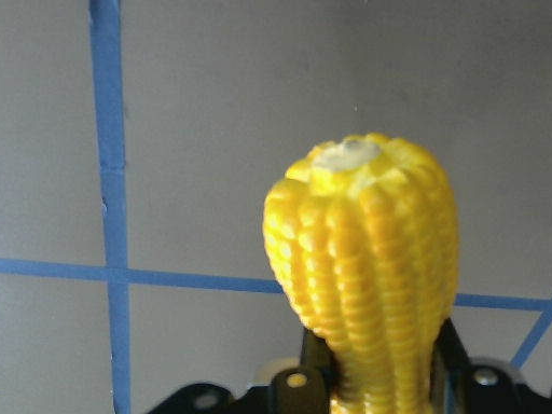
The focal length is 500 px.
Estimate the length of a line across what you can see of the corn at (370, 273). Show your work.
Actual span ≈ 4.8 cm
Endpoints: (275, 273), (456, 273)
Apparent span = 456 - 275 = 181 px
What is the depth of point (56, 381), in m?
0.29
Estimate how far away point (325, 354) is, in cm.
12.7
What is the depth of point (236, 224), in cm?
23.2
